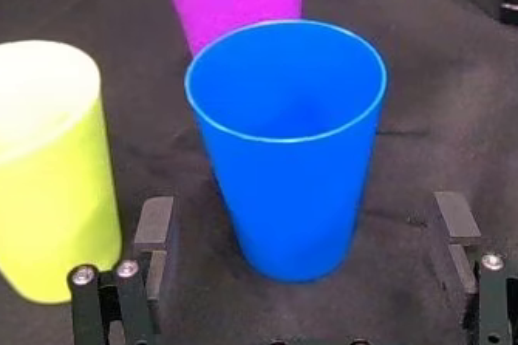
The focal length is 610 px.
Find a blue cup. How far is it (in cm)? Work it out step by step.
Location: (283, 95)
Endpoints: (264, 21), (347, 253)
Span in pixels = sqrt((347 - 264)**2 + (253 - 21)**2) = 246 px
True span ~ 9.0 cm
Distance from the camera = focal length * true span / span in pixels = 610 * 9.0 / 246 = 22.3 cm
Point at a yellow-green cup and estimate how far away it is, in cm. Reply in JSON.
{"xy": [2, 132], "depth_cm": 22.4}
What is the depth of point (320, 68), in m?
0.221
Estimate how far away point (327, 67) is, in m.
0.219
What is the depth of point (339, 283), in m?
0.225
